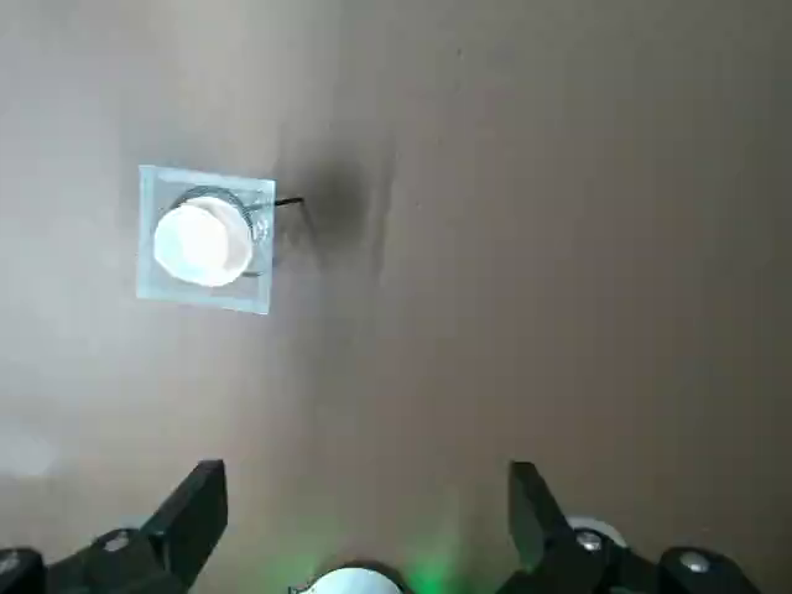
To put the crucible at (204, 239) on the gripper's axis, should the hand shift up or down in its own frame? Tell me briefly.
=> It's up.
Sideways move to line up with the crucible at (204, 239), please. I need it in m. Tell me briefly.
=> I'd say 0.170 metres to the left.
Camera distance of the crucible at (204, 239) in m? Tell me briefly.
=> Somewhere near 0.441 metres.
